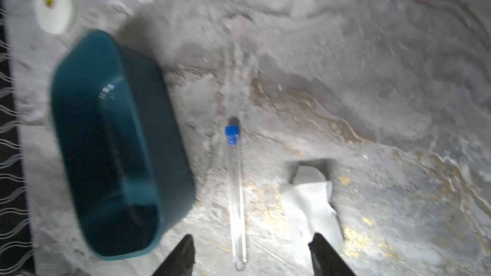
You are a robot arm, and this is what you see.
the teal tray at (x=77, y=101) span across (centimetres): 16.8
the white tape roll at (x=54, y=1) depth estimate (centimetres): 35.6
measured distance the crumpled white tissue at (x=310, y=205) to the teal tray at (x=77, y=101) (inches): 13.6
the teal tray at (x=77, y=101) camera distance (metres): 0.281
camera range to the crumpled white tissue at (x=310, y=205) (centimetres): 18.2
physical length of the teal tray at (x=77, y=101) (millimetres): 243
